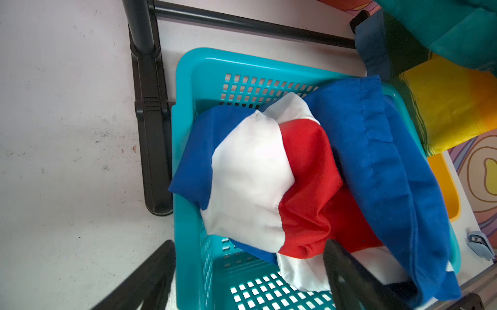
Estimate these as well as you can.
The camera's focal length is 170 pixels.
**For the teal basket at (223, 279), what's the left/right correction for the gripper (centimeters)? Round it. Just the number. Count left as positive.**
3

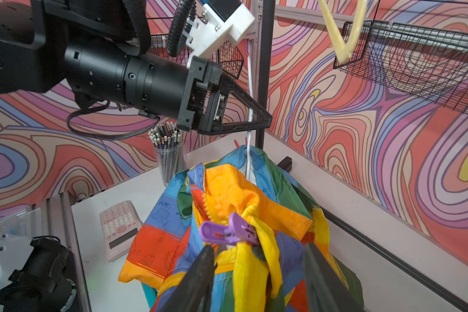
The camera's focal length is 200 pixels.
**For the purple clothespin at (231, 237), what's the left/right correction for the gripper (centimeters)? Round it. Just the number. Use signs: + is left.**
2

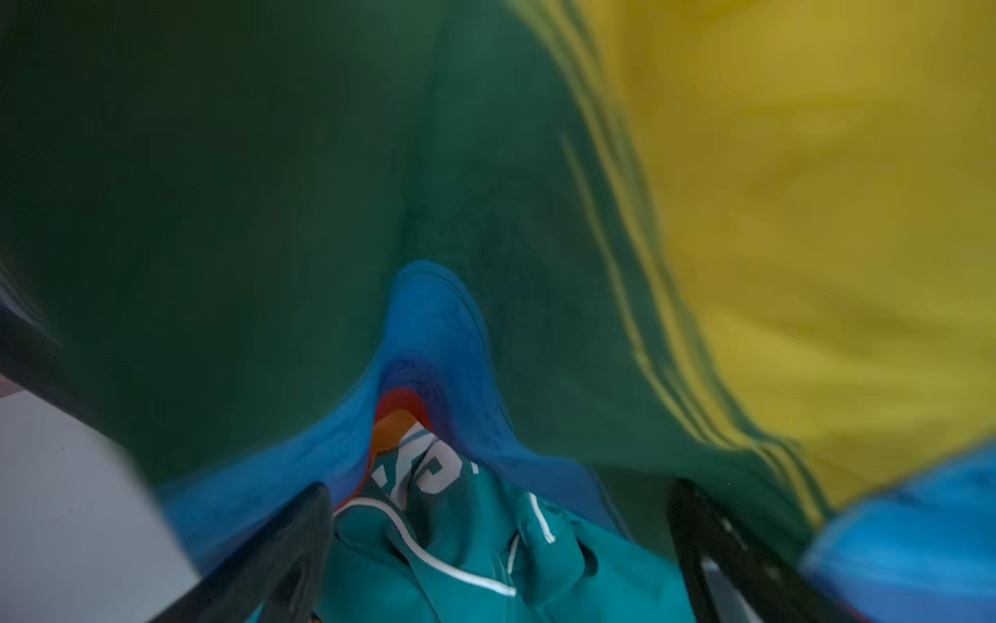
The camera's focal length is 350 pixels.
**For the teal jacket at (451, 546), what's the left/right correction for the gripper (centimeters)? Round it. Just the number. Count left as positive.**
3

